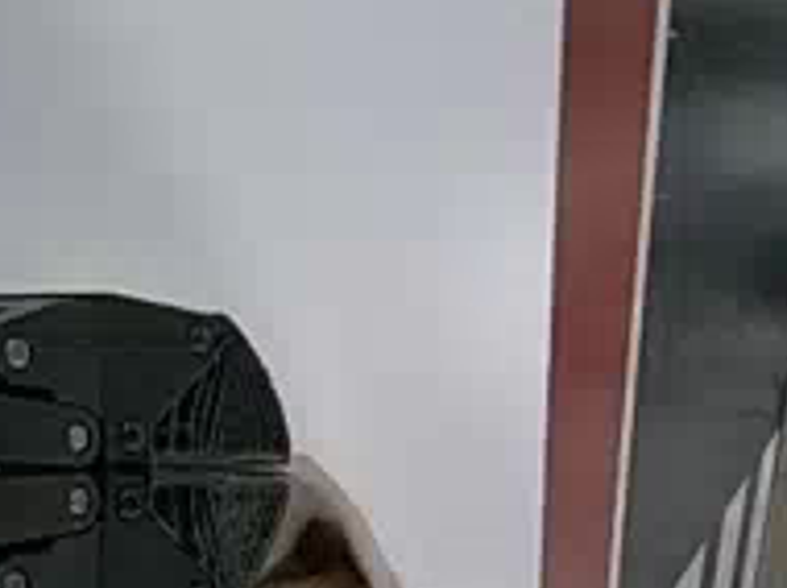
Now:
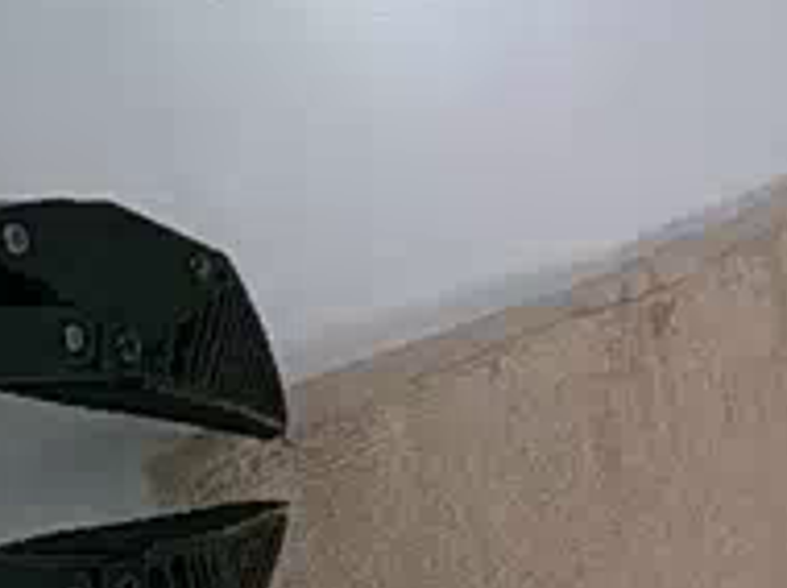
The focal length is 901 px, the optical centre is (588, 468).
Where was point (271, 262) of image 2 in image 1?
out of view
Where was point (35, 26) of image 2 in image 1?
out of view
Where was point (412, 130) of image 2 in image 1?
out of view
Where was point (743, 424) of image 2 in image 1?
out of view
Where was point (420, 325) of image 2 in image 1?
out of view
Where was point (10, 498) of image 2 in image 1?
out of view
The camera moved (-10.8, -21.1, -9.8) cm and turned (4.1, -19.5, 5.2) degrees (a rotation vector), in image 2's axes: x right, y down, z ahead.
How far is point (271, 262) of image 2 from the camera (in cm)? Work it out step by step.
In image 1: out of view, so can't triangulate
Estimated depth ≈ 22.4 cm
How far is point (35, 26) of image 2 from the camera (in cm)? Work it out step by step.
In image 1: out of view, so can't triangulate
Estimated depth ≈ 18.0 cm
